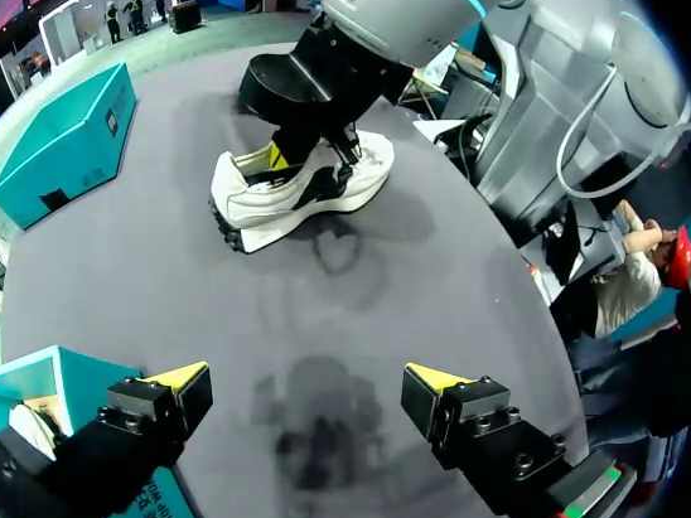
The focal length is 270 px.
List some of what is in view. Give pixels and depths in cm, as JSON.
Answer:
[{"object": "shoe", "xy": [305, 198], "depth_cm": 30.6}]

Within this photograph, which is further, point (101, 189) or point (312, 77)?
point (101, 189)

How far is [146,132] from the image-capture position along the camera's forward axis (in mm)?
413

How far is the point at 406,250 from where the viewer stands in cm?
36.7

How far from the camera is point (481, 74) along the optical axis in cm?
95.1

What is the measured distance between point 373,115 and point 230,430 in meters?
0.61

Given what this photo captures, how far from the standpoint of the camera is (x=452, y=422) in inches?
2.70

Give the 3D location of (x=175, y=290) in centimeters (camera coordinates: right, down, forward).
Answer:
(-20.8, 3.7, 28.0)

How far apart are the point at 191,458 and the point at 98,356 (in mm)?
178

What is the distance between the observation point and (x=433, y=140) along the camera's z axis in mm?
892

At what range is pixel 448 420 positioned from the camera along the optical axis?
0.07m

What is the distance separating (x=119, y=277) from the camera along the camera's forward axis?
26.8 centimetres

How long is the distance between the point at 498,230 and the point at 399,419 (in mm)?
363

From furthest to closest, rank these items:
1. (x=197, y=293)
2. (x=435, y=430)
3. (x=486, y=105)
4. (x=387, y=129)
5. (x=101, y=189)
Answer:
1. (x=486, y=105)
2. (x=387, y=129)
3. (x=101, y=189)
4. (x=197, y=293)
5. (x=435, y=430)

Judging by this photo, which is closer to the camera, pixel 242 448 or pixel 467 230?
pixel 242 448

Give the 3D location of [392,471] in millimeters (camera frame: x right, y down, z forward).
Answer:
(60, 237, 226)

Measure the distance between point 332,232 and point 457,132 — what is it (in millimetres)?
795

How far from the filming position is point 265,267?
1.042 ft
